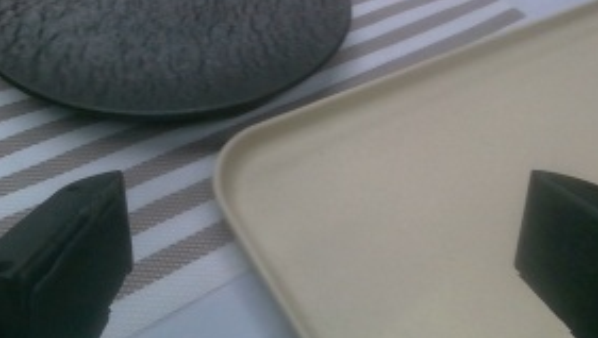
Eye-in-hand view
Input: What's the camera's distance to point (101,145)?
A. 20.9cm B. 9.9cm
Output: A
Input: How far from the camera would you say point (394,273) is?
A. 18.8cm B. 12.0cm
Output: A
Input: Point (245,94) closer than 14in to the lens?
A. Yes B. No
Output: A
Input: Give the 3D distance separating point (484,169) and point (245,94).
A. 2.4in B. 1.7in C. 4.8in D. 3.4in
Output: C
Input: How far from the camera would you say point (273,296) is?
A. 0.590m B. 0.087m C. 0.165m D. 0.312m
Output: C
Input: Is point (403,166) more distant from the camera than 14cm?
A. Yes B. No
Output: A
